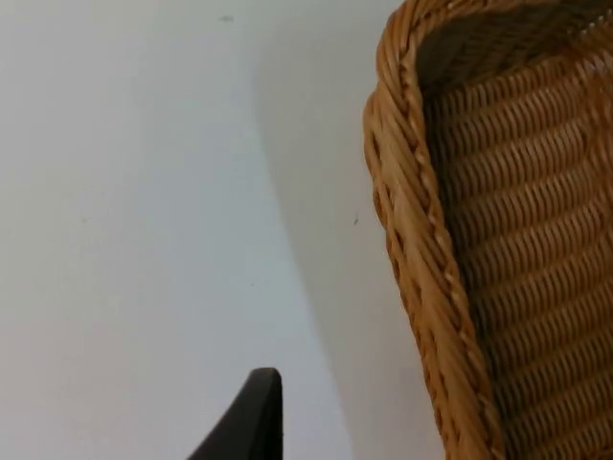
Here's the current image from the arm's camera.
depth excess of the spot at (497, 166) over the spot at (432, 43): 6 cm.
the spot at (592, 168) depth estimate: 31 cm.
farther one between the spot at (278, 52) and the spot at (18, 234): The spot at (278, 52).
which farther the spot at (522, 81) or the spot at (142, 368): The spot at (522, 81).
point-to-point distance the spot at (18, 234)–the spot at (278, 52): 14 cm.
